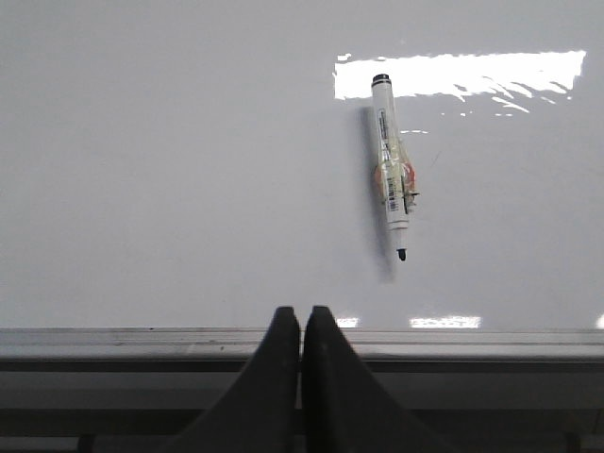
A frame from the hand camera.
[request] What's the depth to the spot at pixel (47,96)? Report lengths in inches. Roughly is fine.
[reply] The depth is 14 inches.
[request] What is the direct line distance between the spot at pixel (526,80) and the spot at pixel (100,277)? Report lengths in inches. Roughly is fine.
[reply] Roughly 14 inches in a straight line.
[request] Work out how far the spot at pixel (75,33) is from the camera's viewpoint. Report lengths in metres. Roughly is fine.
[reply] About 0.37 metres from the camera.
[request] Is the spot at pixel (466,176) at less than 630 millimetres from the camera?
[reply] Yes.
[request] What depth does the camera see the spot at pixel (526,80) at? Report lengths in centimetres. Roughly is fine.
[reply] Roughly 38 centimetres.
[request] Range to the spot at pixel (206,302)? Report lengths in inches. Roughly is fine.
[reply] 12 inches or so.
